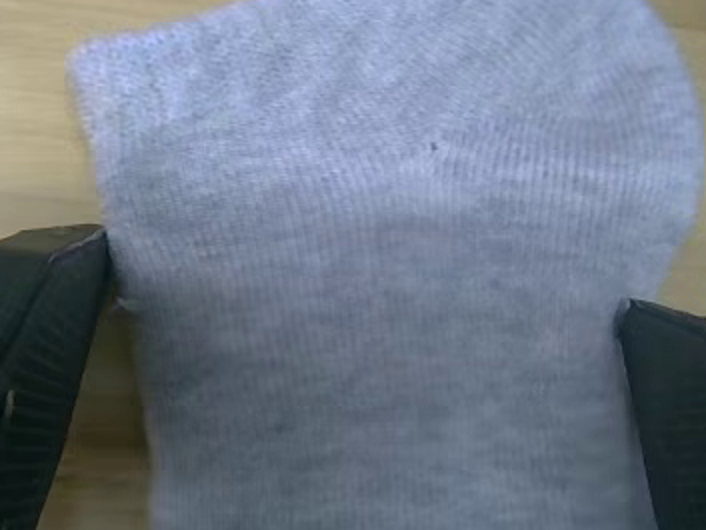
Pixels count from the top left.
Input: So how far away from us is the spot at pixel (607, 207) in this picture? Use a full sentence.
Output: Seen from the camera, the spot at pixel (607, 207) lies at a depth of 108 mm.
Input: the camera and the spot at pixel (7, 31) more than 50 mm apart? Answer yes or no.
Output: Yes
Input: How far from the camera would you say the sock at pixel (401, 287) is? Use a full sentence.
Output: The sock at pixel (401, 287) lies at roughly 102 mm from the camera.
Input: Measure how far the spot at pixel (243, 393) and the sock at pixel (401, 287) are from each other. Use a full sentence.
Output: A straight line from the spot at pixel (243, 393) to the sock at pixel (401, 287) would be 24 mm long.
